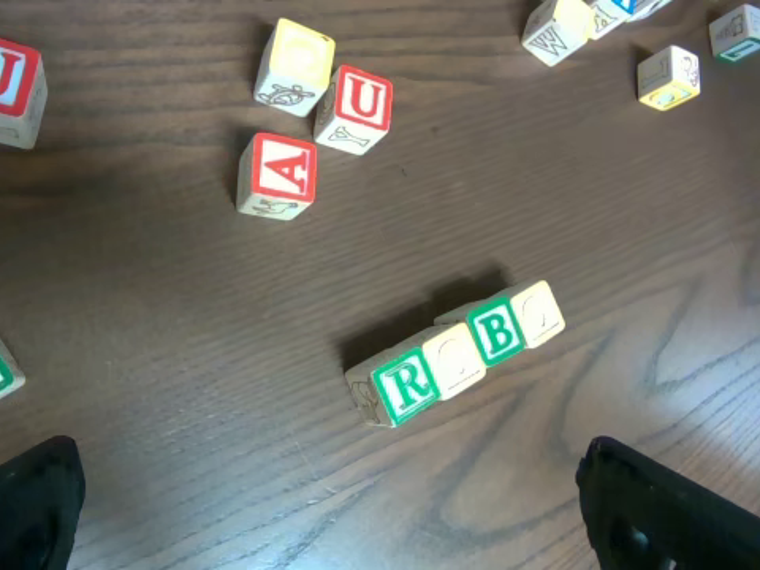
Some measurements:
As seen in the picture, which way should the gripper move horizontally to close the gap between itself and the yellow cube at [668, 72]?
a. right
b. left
a. right
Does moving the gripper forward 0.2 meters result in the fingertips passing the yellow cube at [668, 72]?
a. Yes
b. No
b. No
